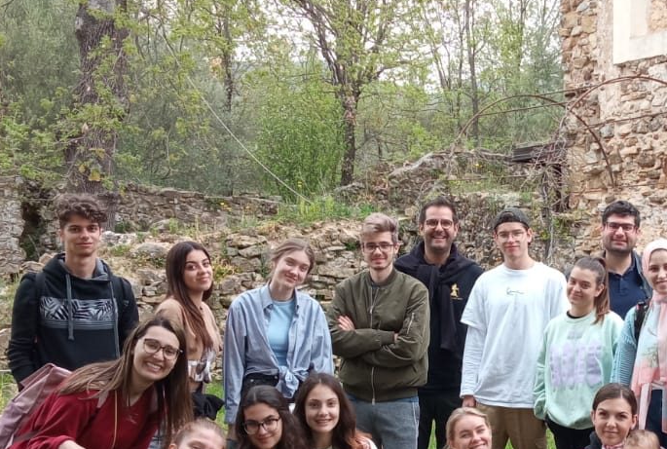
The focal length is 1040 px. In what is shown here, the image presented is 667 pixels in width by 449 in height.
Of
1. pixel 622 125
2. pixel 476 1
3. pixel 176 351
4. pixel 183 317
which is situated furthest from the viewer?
pixel 476 1

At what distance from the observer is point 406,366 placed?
517 centimetres

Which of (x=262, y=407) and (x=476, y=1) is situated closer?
(x=262, y=407)

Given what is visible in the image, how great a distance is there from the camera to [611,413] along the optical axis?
13.6 feet

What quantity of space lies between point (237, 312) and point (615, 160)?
7.07 metres

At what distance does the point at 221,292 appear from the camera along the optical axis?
10.2 metres

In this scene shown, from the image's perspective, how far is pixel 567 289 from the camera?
5.16m

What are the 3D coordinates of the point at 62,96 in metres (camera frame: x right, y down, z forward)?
(-4.40, -2.10, 18.41)

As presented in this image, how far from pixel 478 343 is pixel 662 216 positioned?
19.5 ft

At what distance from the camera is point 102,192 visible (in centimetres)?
1427

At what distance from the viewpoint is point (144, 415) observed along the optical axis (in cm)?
393

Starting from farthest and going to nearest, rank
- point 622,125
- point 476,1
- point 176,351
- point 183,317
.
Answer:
point 476,1 → point 622,125 → point 183,317 → point 176,351

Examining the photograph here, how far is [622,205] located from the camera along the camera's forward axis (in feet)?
17.0

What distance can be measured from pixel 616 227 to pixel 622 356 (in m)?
0.73

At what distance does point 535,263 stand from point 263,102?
57.8 feet

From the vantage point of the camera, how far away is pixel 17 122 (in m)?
14.5

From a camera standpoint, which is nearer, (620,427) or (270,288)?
(620,427)

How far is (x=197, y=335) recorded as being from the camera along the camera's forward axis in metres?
4.68

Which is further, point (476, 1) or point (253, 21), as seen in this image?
point (476, 1)

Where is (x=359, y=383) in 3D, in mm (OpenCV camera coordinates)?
(135, 795, 5236)

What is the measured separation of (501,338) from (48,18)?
16.0 meters

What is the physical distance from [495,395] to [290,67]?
14797 mm

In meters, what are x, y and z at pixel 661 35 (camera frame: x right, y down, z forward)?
(3.42, -1.99, 10.59)
